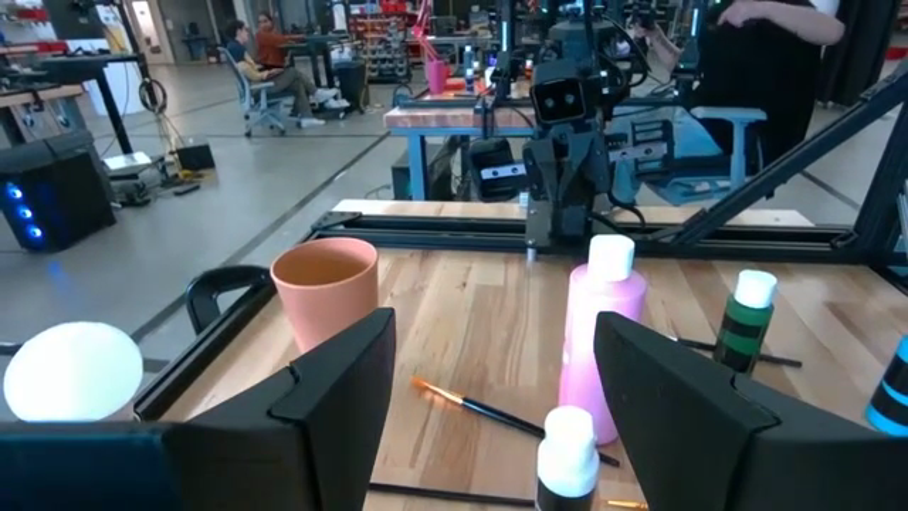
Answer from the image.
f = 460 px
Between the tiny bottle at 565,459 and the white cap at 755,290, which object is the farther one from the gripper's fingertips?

the white cap

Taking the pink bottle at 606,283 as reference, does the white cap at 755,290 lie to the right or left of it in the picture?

right

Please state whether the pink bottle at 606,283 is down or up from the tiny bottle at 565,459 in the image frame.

up

